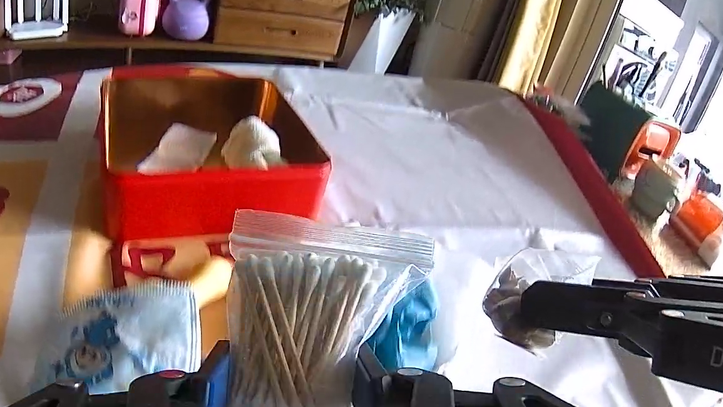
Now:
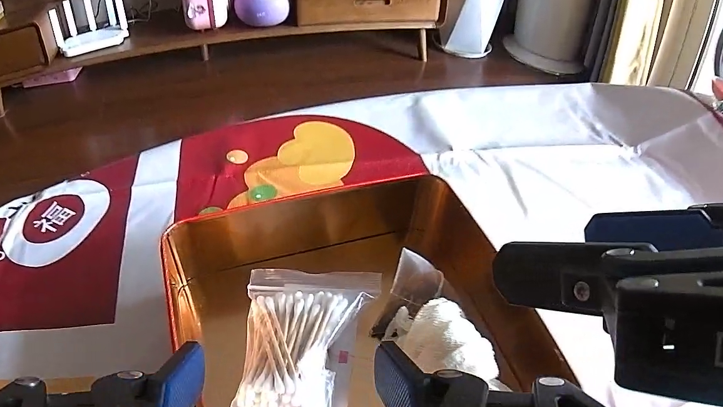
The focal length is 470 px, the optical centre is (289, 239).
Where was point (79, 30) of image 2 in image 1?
[26, 18]
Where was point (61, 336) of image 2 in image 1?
[21, 145]
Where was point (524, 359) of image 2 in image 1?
[304, 161]
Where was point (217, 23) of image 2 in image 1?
[145, 31]
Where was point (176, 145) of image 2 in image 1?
[110, 70]
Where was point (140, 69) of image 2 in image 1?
[70, 62]
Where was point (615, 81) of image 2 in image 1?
hidden
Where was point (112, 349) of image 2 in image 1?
[54, 151]
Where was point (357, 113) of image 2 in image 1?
[235, 69]
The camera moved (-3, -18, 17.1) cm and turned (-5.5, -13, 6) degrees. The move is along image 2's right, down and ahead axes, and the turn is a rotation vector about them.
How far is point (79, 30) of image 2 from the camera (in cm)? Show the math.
Match in image 1: (26, 18)
Lens distortion: too large to triangulate
Depth ≈ 143.9 cm
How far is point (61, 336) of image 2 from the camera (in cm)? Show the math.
Match in image 1: (21, 145)
Lens distortion: too large to triangulate
Depth ≈ 28.8 cm
